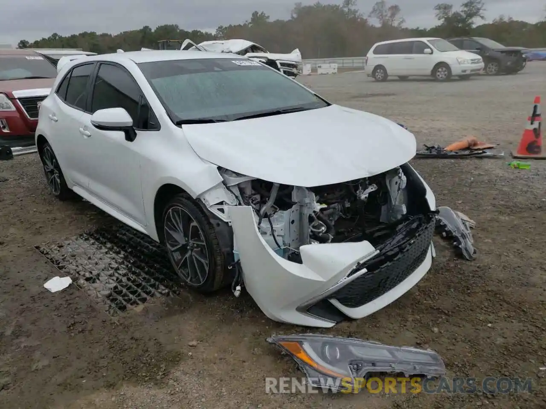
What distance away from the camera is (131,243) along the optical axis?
418 centimetres

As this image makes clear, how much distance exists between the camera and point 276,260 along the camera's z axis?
2.49 metres

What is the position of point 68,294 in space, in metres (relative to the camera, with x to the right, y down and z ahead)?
(-1.56, 0.69, 3.38)

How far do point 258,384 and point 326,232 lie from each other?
1.02m

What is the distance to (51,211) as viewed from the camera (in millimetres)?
5133

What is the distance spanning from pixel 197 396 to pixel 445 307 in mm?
1749

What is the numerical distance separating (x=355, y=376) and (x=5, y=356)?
2119mm

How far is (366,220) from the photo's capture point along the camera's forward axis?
10.9 ft

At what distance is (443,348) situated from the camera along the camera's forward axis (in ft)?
8.66

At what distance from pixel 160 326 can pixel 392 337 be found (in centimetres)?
151

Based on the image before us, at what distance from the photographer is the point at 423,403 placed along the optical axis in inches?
89.6

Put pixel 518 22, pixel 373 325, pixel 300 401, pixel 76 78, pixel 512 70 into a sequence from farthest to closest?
1. pixel 518 22
2. pixel 512 70
3. pixel 76 78
4. pixel 373 325
5. pixel 300 401

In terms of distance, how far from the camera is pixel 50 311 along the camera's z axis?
10.4 feet

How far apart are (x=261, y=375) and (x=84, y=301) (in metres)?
1.55

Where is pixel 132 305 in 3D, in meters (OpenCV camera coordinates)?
(-1.02, 0.73, 3.21)

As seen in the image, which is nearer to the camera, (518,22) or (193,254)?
(193,254)

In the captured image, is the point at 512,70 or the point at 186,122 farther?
the point at 512,70

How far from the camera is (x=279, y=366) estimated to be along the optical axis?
2.57m

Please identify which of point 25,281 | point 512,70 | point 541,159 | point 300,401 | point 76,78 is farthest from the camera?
point 512,70

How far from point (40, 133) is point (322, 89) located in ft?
44.5

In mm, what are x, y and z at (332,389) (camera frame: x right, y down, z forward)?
(309, 952, 2287)

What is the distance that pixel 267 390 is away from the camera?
240cm

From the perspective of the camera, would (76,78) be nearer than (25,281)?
No
